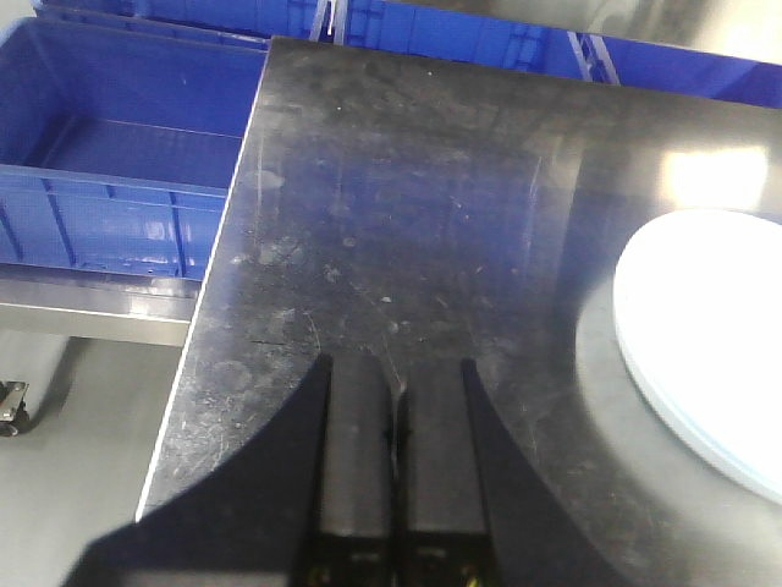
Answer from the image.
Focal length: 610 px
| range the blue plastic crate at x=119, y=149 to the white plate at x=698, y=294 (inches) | 34.3 |
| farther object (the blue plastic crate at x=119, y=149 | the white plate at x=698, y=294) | blue plastic crate |
